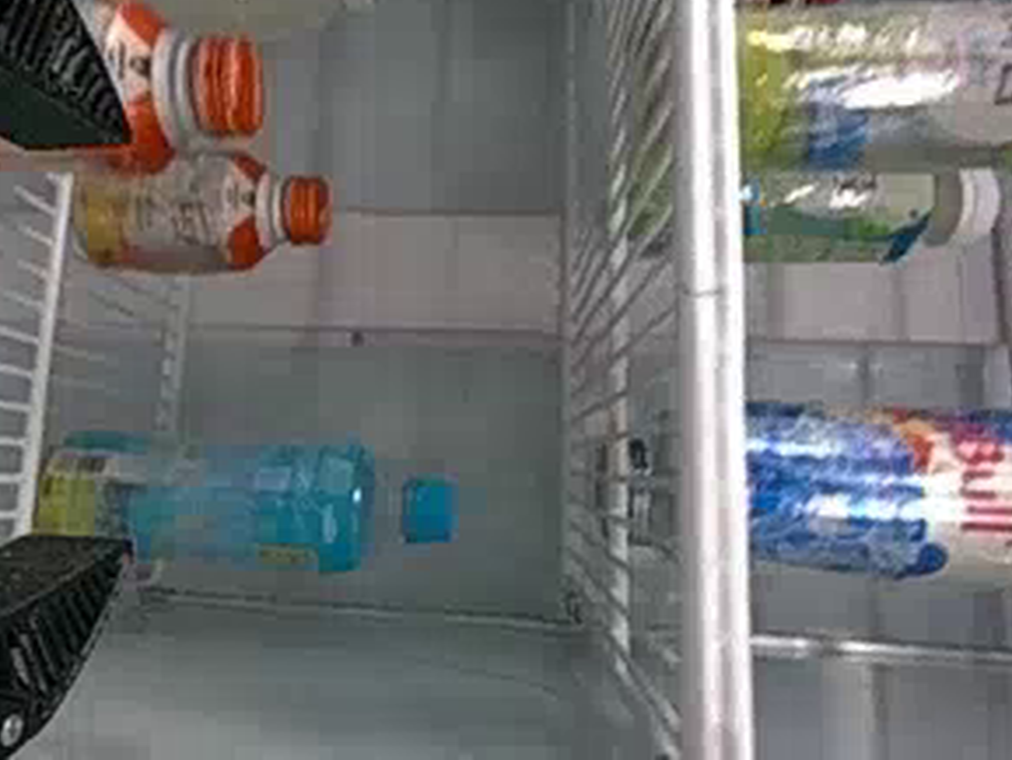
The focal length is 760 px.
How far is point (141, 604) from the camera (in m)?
0.484
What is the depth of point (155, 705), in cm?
29.4
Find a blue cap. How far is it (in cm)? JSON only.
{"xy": [428, 527], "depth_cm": 36.4}
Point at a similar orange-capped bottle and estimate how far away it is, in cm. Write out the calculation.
Location: (201, 218)
Edge pixels: (75, 213), (330, 213)
Size in pixels = 330 − 75 = 255 px
Physical size ≈ 13.3 cm
Distance = focal length × physical size / size in pixels = 760 × 13.3 / 255 = 39.6 cm
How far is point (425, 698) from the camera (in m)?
0.318
